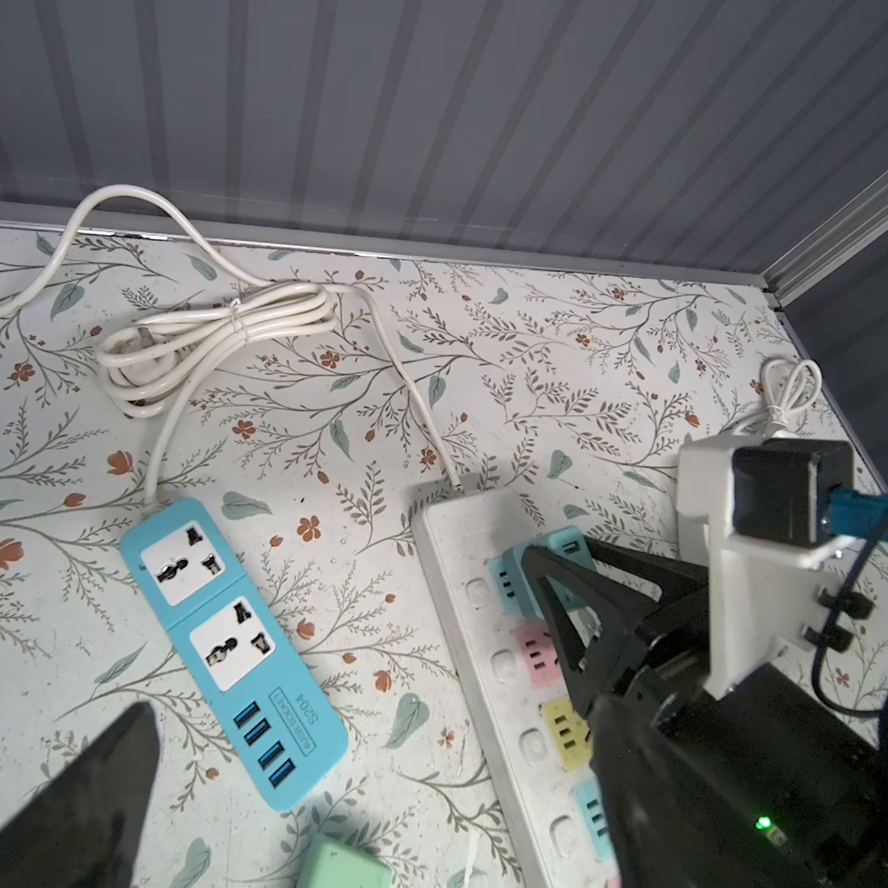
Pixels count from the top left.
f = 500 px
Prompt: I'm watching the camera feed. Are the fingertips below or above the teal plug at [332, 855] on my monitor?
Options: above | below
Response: above

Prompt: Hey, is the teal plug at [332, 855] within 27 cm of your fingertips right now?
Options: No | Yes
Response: Yes

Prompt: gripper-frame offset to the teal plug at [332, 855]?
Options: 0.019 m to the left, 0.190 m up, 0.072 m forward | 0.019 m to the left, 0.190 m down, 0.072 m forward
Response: 0.019 m to the left, 0.190 m down, 0.072 m forward

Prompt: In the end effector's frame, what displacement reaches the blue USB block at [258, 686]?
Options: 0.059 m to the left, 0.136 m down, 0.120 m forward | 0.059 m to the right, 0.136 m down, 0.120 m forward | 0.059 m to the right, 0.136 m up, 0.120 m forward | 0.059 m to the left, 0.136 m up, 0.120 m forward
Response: 0.059 m to the left, 0.136 m down, 0.120 m forward

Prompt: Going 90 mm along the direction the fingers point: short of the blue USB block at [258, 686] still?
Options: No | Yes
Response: Yes

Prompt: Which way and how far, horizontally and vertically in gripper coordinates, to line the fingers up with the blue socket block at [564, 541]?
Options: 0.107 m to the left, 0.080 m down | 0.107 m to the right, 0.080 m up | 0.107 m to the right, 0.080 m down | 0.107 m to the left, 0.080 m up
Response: 0.107 m to the right, 0.080 m down

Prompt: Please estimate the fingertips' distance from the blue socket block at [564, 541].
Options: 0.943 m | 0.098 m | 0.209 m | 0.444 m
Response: 0.209 m

